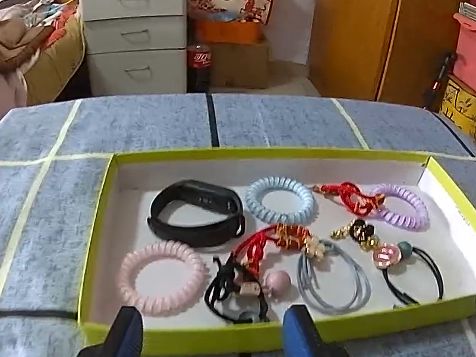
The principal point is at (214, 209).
**Question:** With axes x forward, y left, z up, give the vector in m that goes from the camera to the pink coil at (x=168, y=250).
**Answer:** (0.234, 0.027, -0.019)

**Question:** From the gripper camera's point of view, where exactly is the pink ball? Please answer with x, y, z in m using the axes x forward, y left, z up.
**Answer:** (0.211, -0.039, -0.036)

**Question:** Please provide the camera-relative position of the round pink charm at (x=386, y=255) as an (x, y, z) triple in m, using the convention x forward, y left, z up.
**Answer:** (0.230, -0.120, -0.024)

